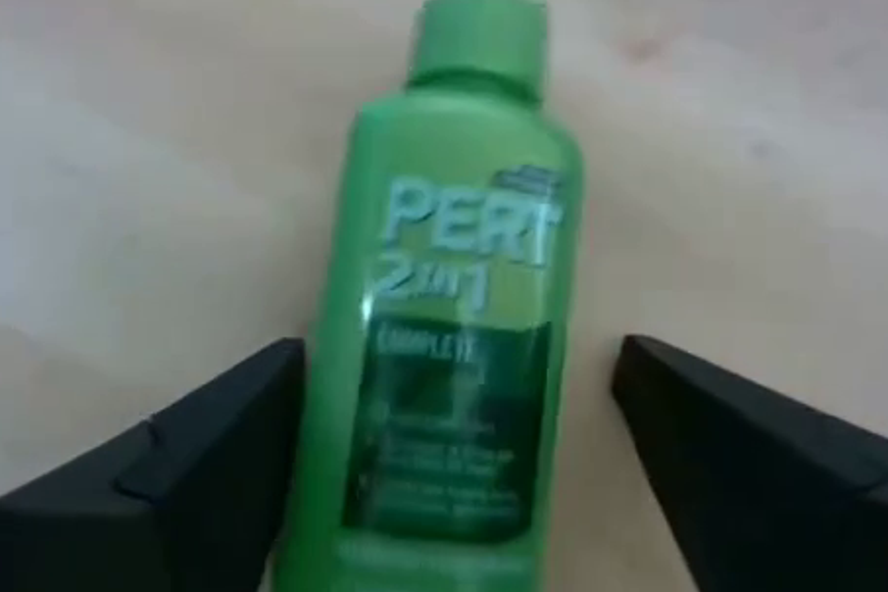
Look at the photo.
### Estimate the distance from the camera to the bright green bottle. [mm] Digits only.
76

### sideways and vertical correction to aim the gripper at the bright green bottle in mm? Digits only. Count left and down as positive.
(6, -22)

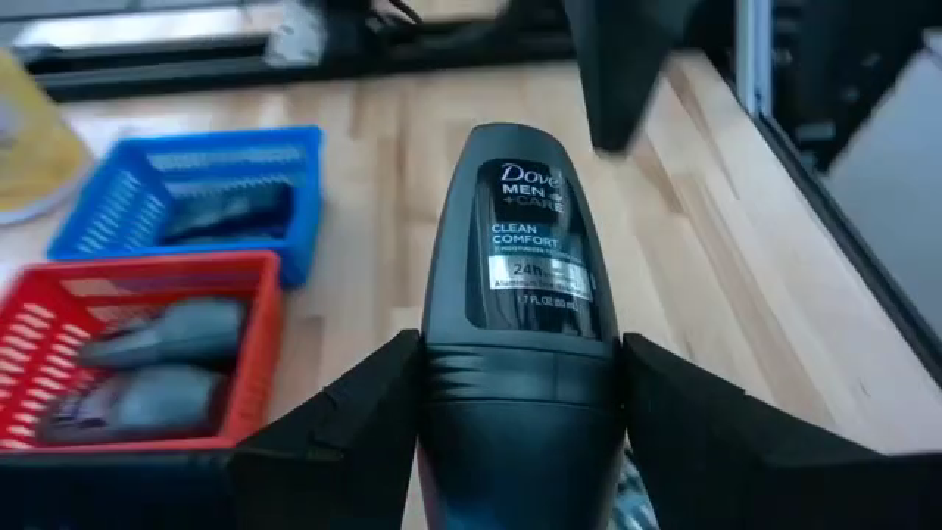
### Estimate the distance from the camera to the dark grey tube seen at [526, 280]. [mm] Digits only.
99

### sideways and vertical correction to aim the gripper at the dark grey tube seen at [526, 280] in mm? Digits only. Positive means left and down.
(-1, -20)

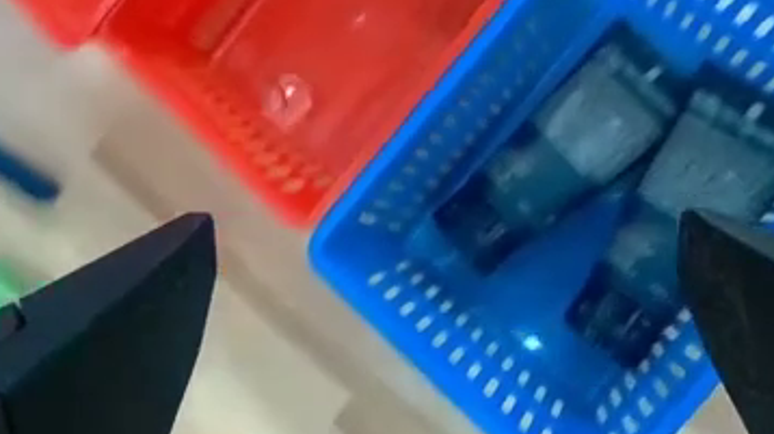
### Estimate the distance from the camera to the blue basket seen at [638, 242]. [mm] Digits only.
227

